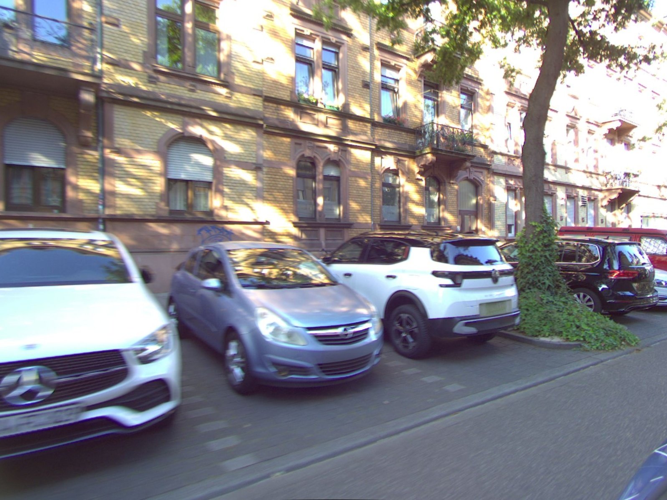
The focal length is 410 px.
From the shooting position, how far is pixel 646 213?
2686 centimetres

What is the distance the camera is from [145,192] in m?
10.1

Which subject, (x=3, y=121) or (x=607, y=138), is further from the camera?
(x=607, y=138)

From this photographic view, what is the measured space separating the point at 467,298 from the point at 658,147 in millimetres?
32391

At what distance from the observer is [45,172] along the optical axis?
9.47 meters

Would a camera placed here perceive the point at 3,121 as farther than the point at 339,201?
No

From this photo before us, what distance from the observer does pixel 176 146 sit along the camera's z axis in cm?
1070

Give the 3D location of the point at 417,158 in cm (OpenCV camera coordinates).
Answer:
(314, -326, 1534)

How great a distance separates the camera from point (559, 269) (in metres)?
8.56

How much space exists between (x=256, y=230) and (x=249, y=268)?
16.2 feet

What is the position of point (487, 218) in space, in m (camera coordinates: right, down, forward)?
(6.68, -1.29, 17.87)

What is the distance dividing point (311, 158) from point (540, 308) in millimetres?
8199

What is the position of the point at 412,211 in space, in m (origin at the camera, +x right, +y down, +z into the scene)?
(2.93, -1.38, 15.35)

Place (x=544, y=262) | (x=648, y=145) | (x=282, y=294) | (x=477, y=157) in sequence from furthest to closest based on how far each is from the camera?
1. (x=648, y=145)
2. (x=477, y=157)
3. (x=544, y=262)
4. (x=282, y=294)

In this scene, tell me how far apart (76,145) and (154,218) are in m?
2.25

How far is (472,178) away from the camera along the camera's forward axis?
17.6 m

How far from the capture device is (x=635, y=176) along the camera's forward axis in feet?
85.5

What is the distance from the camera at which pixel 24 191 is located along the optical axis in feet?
30.7

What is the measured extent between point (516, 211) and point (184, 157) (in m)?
14.9

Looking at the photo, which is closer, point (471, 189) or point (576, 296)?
point (576, 296)

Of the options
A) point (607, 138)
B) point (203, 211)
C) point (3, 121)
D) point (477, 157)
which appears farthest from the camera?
point (607, 138)

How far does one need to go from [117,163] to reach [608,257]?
1073cm

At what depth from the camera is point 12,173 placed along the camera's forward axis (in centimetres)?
926
